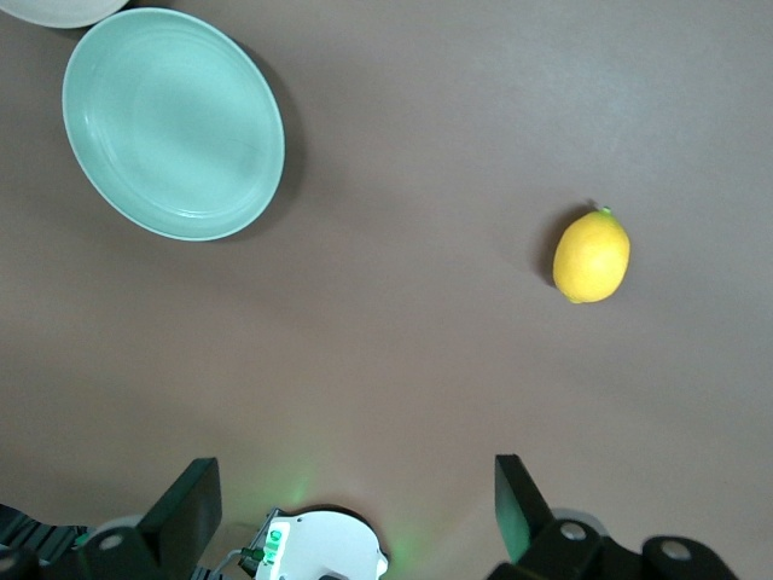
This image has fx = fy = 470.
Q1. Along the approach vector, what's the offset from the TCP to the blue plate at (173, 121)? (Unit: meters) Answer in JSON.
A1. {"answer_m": 0.290}

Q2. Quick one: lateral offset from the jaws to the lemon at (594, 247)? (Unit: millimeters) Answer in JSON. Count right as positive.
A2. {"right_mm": 194}

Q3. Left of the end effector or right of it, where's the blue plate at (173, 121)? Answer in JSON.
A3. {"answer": "left"}

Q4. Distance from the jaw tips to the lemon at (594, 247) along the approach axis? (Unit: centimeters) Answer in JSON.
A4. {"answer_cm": 25.4}

